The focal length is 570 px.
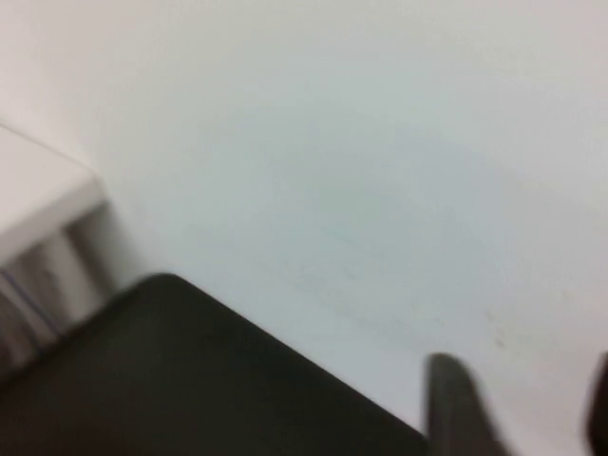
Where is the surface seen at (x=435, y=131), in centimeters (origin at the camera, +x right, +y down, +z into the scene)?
(5.7, -4.2, 23.7)

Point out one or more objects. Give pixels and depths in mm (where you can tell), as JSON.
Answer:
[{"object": "pale wall", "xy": [362, 161]}, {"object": "black table", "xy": [161, 380], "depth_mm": 493}]

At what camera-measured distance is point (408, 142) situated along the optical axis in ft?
0.822

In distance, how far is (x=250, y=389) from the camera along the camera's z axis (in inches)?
18.63

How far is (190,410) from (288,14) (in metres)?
0.329

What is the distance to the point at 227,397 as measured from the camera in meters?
0.471

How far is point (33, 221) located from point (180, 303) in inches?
6.33

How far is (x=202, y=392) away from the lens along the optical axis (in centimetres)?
47.7

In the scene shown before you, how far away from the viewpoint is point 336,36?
0.796 ft

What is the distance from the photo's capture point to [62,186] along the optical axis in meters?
0.563

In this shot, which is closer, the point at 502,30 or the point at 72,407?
the point at 502,30

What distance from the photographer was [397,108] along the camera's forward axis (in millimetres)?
244

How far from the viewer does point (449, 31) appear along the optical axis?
20.6 centimetres

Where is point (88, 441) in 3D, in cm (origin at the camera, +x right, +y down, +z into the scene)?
(-16.7, 16.7, 46.6)

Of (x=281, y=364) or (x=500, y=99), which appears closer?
(x=500, y=99)

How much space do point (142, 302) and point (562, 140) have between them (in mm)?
449

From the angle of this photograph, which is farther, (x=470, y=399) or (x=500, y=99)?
(x=500, y=99)
